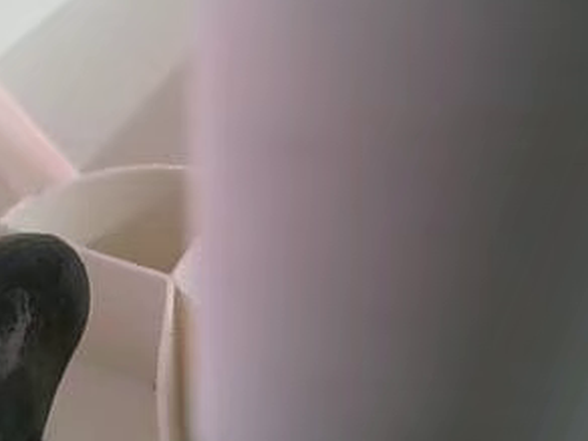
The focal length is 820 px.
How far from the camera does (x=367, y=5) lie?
0.044m

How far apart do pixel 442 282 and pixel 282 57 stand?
0.017 meters

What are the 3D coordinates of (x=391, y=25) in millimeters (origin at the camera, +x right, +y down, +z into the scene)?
(5, -10, 43)

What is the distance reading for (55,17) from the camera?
0.761 feet

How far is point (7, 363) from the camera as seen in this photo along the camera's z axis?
0.234ft

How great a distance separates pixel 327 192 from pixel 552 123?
14mm

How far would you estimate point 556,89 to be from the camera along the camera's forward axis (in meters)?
0.039

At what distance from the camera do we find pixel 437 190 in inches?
1.70

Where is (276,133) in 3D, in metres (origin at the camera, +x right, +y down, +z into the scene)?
(-0.001, -0.006, 0.052)

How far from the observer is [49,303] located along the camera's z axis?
0.081 metres

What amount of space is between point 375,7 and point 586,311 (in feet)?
0.064

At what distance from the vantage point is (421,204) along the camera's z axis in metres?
0.044

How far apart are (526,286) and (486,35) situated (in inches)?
0.52

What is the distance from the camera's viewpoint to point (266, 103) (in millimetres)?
53

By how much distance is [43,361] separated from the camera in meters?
0.079

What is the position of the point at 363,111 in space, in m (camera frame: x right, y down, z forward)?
(0.004, -0.006, 0.046)
